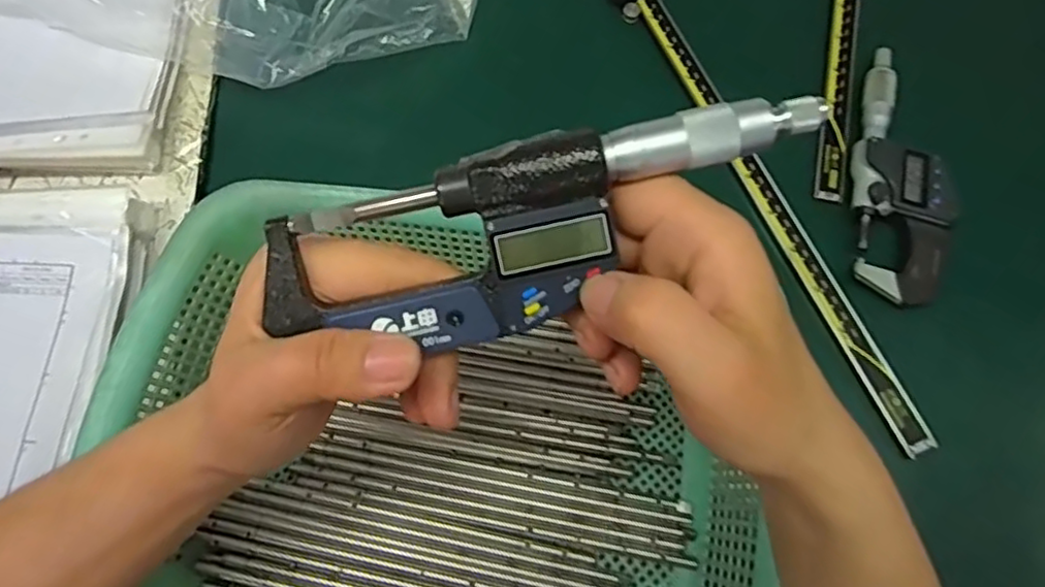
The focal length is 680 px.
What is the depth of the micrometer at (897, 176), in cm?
39.1
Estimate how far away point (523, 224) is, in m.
0.190
